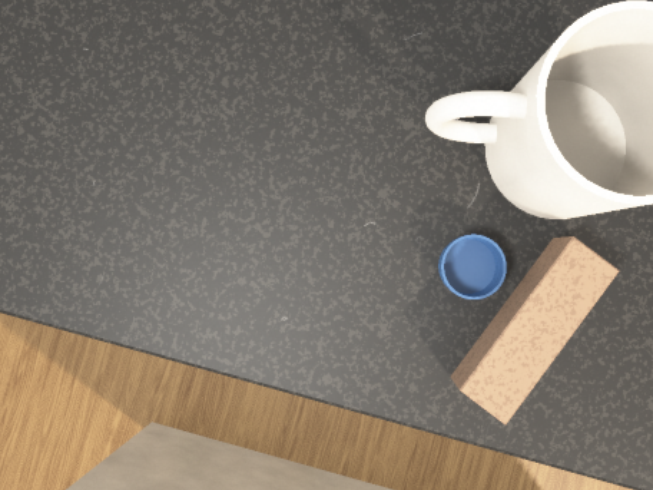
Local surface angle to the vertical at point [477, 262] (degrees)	90
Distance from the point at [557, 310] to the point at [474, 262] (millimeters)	51
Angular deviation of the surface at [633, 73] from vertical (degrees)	0
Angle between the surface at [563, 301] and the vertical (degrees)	90
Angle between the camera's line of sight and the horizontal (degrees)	86
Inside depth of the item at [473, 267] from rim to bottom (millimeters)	17
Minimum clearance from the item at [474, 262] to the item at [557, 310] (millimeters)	11
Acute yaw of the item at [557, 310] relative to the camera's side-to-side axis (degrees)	53
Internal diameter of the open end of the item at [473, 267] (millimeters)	29
